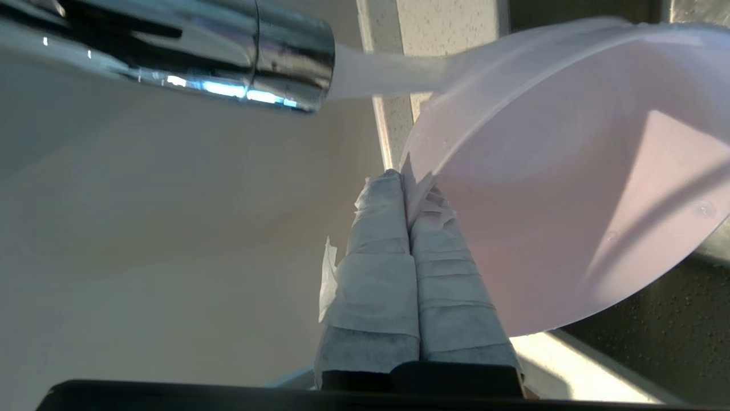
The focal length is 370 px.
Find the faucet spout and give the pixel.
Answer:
[228,45]

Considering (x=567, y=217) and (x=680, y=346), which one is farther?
(x=680, y=346)

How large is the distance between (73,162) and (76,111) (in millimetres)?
49

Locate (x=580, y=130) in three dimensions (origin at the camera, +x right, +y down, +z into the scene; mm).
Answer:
(98, -35, 168)

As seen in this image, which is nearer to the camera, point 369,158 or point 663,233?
point 663,233

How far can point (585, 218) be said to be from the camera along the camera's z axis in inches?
7.43

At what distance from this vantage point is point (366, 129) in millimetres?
496

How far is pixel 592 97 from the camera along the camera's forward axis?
155 mm

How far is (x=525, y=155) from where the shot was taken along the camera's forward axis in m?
0.18

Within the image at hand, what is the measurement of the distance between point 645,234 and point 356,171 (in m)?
0.36

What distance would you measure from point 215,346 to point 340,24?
0.43 metres

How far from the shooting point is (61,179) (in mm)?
347

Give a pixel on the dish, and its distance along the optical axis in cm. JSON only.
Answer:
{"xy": [570, 188], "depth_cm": 18.7}

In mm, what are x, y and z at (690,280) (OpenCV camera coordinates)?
(342, 78, 385)

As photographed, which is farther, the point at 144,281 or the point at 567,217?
the point at 144,281

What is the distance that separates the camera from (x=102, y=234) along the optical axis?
375mm

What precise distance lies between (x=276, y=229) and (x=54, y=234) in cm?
22.0

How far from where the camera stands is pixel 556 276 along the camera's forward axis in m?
0.20

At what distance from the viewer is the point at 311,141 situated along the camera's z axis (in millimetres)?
457
